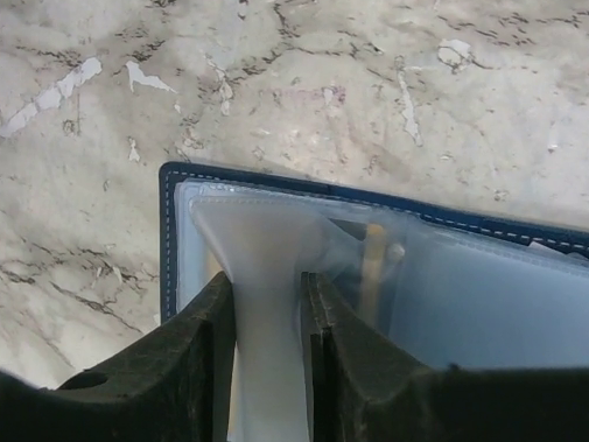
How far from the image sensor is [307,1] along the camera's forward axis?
0.137m

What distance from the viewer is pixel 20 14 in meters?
0.179

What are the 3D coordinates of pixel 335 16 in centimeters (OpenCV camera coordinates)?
(1.1, -5.5, 13.5)

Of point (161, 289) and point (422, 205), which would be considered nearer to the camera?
point (422, 205)

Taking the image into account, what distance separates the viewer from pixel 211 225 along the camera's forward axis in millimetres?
163

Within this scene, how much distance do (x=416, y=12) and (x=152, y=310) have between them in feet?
0.456

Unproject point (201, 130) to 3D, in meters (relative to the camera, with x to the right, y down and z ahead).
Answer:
(-0.030, -0.029, 0.162)

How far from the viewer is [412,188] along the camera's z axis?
0.457 ft

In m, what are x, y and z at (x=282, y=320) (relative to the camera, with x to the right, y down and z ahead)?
(-0.004, 0.031, 0.158)

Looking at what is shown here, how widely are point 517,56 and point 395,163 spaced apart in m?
0.040

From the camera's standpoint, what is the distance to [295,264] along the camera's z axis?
15.4cm

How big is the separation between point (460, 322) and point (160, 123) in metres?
0.112

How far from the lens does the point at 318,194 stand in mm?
151

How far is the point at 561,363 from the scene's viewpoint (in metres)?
0.133

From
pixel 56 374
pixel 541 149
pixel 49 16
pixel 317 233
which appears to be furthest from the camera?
pixel 56 374

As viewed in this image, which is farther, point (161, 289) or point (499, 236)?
point (161, 289)

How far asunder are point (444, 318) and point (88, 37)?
14.6cm

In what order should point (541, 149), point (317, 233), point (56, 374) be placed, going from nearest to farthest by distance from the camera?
point (541, 149)
point (317, 233)
point (56, 374)

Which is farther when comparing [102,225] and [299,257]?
[102,225]

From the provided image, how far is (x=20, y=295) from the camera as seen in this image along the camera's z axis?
22.5 centimetres

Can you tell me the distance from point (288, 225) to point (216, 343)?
6.0 cm

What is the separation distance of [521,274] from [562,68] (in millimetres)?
52

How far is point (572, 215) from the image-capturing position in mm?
125
